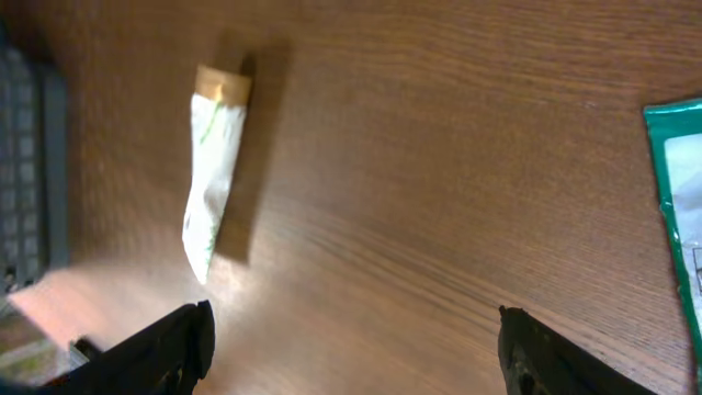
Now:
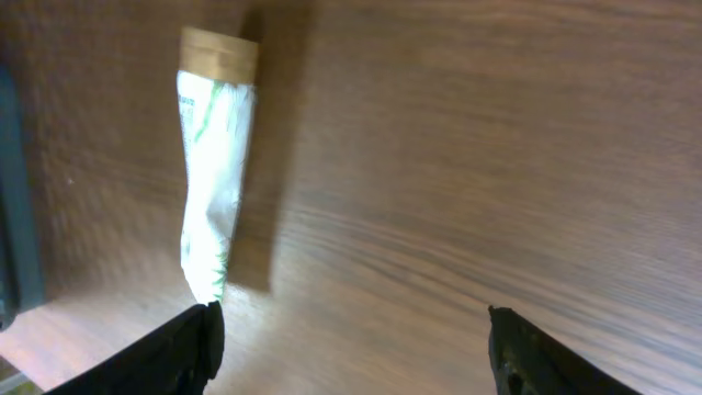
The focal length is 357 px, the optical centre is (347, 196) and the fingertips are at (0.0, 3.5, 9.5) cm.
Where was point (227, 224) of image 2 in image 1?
[219, 206]
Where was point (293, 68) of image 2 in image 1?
[274, 97]
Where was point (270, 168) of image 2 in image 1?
[253, 167]
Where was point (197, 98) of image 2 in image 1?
[204, 114]
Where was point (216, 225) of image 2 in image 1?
[210, 206]
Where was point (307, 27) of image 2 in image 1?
[286, 70]
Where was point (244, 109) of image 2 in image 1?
[236, 123]
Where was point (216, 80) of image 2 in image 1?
[218, 102]
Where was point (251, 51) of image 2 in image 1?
[246, 84]
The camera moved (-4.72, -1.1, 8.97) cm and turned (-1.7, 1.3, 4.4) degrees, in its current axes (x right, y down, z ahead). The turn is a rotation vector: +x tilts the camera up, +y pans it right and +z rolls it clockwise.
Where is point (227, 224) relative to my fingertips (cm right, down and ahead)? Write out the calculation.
In image 1: (219, 206)
Lens distortion: small
Corrected for the turn = (219, 206) rotated by (1.7, -1.3, -4.4) degrees = (211, 206)
Parallax in y = 206 − 224 = -18 px
Pixels from centre = 206 − 196 = 10 px
Depth = (focal length × move down − pixels from centre × move ahead) ÷ parallax = (357 × (-1.1) − 10 × 8.97) ÷ (-18) = (-392.7 − 89.7) ÷ (-18) = -482.4 ÷ (-18) = 26.8 cm
Right of the camera = (x − centre x) × depth ÷ focal length = (227 − 347) × 26.8 ÷ 357 = -9.0 cm
Down from the camera = (y − centre y) × depth ÷ focal length = (224 − 196) × 26.8 ÷ 357 = 2.1 cm
From the fingertips = (right, down, depth) − fingertips = (-9.0, 2.1, 26.8) − (0.0, 3.5, 9.5) = (-9.0, -1.4, 17.3) cm
Is that point where the fingertips would close? no
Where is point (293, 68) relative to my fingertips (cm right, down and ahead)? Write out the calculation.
In image 1: (274, 97)
Lens distortion: small
Corrected for the turn = (274, 97) rotated by (1.7, -1.3, -4.4) degrees = (257, 91)
Parallax in x = 257 − 293 = -36 px
Pixels from centre = 257 − 347 = -90 px
Depth = (focal length × move right − pixels from centre × move ahead) ÷ parallax = (357 × (-4.72) − (-90) × 8.97) ÷ (-36) = (-1685.04 − (-807.3)) ÷ (-36) = -877.74 ÷ (-36) = 24.4 cm
Right of the camera = (x − centre x) × depth ÷ focal length = (293 − 347) × 24.4 ÷ 357 = -3.7 cm
Down from the camera = (y − centre y) × depth ÷ focal length = (68 − 196) × 24.4 ÷ 357 = -8.7 cm
From the fingertips = (right, down, depth) − fingertips = (-3.7, -8.7, 24.4) − (0.0, 3.5, 9.5) = (-3.7, -12.2, 14.9) cm
Is that point where the fingertips would close? no
